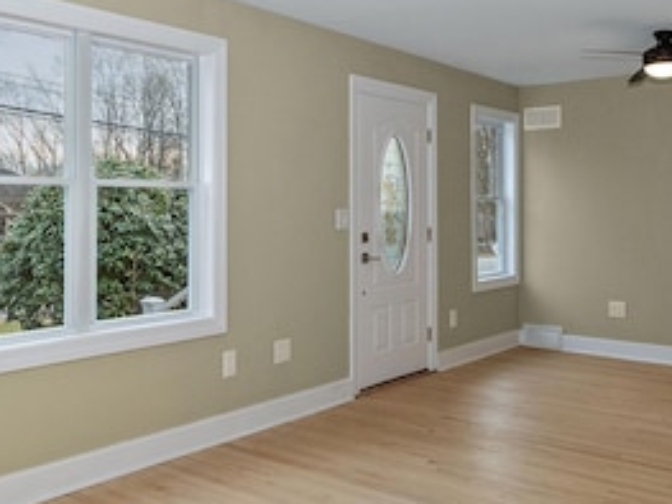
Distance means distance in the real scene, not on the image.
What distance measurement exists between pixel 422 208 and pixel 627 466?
2.50 meters

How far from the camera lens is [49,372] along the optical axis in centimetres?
348

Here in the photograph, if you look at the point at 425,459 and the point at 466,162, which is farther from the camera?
the point at 466,162

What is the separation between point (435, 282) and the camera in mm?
6057

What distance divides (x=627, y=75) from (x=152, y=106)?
4214 mm

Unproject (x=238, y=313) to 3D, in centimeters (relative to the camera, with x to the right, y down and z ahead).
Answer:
(-55, 34, 439)

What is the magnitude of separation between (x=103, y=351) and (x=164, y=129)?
121 cm

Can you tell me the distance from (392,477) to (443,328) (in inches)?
99.2

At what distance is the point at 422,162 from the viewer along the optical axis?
5.88m

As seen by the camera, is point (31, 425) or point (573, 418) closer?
point (31, 425)

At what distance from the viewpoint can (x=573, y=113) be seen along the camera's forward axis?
681 cm

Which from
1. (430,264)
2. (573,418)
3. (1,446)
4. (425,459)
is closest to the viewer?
(1,446)

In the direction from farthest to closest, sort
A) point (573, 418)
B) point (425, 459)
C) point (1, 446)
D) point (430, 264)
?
1. point (430, 264)
2. point (573, 418)
3. point (425, 459)
4. point (1, 446)

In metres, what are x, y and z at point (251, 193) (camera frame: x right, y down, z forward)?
(-0.49, -0.35, 4.43)

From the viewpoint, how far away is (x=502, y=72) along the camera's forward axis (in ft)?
21.2

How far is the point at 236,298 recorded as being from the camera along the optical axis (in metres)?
4.37

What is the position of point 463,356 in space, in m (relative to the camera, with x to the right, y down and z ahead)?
(1.03, 0.83, 6.41)

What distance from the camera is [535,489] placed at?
144 inches

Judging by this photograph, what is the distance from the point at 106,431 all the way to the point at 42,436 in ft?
1.10

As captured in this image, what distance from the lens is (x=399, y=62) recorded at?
558cm

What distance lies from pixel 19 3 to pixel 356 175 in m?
2.56

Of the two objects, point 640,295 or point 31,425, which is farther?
point 640,295

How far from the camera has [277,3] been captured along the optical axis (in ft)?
14.2
